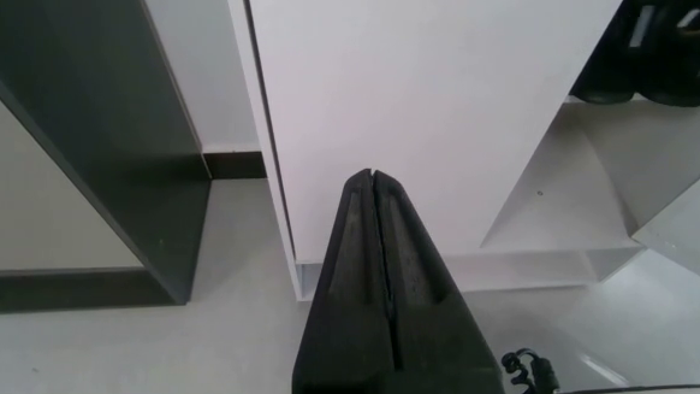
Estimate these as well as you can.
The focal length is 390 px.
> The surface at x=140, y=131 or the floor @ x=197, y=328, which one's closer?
the surface at x=140, y=131
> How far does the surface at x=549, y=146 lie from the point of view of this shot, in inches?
about 23.3 in
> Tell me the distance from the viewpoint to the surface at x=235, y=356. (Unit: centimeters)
about 53.3 cm
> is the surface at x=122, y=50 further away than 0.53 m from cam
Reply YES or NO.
NO
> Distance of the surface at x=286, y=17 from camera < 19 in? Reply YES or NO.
YES
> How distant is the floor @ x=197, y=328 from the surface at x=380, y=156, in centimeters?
about 39.4 cm
